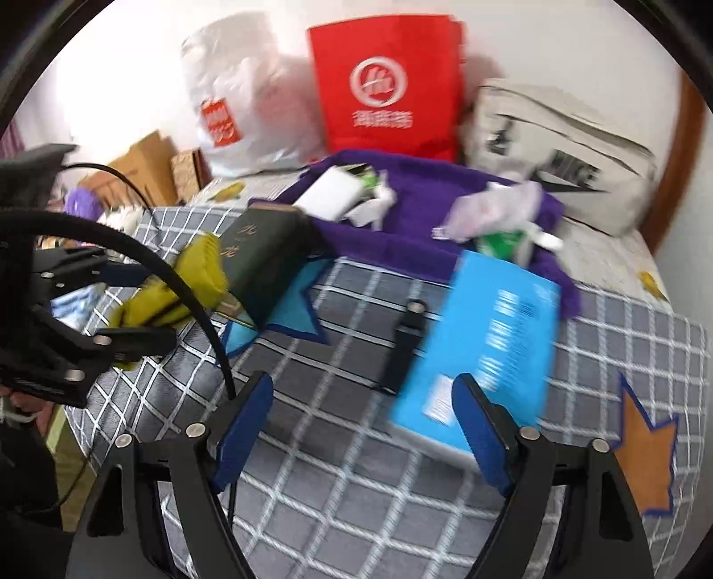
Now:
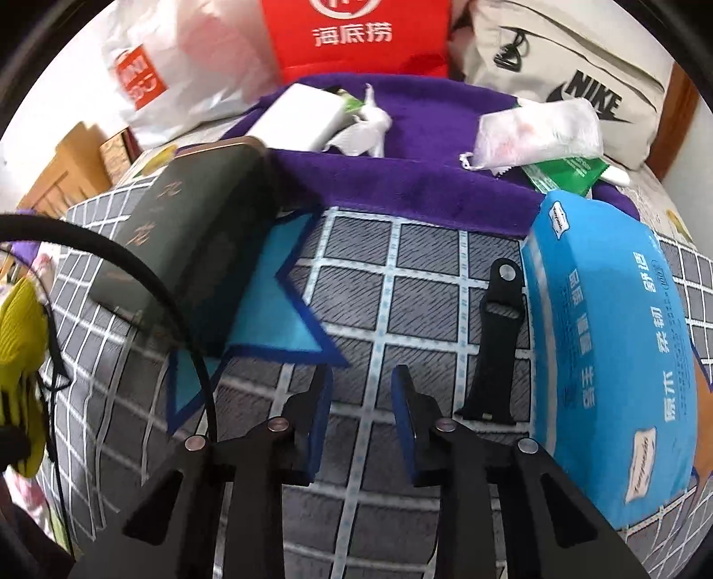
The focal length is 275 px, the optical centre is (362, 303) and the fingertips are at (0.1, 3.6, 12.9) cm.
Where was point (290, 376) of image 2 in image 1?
[297, 345]
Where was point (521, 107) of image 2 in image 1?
[486, 191]
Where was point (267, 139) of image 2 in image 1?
[307, 207]
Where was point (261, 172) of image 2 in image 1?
[302, 230]
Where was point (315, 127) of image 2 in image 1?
[340, 201]
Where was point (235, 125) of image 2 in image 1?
[289, 188]
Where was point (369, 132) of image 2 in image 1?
[374, 209]
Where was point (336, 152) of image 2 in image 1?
[348, 223]
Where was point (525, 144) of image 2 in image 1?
[480, 221]
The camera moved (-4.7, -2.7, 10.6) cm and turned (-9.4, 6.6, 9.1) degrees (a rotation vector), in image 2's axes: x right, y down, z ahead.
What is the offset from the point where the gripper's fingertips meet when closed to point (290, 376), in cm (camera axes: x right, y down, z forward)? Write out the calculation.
Same point in image 1: (297, 345)
Lens distortion: small
Without the rotation = (297, 345) rotated by (9.4, -6.6, -9.1) degrees = (268, 313)
Disparity in y = 313 - 376 = -63 px
Pixels from centre = 313 - 303 = 10 px
Depth = (focal length · move down - pixels from centre · move ahead) / disparity = (275 · (-2.7) - 10 · 10.6) / (-63) = (-742.5 - 106) / (-63) = -848.5 / (-63) = 13.5 cm
Right of the camera ≈ -3.7 cm
Down from the camera ≈ 3.8 cm
From the fingertips = (right, down, depth) - fingertips = (-3.7, 3.8, 13.5) - (0.1, 3.6, 12.9) = (-3.8, 0.2, 0.6) cm
Between the fingers? maybe
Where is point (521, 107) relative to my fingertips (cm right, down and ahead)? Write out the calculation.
Same point in image 1: (486, 191)
Lens distortion: too large to triangulate
Depth by eye ≈ 16.5 cm
Right of the camera ≈ 14.0 cm
Down from the camera ≈ -17.2 cm
From the fingertips = (right, down, depth) - fingertips = (14.0, -17.2, 16.5) - (0.1, 3.6, 12.9) = (13.9, -20.8, 3.6) cm
Between the fingers? no
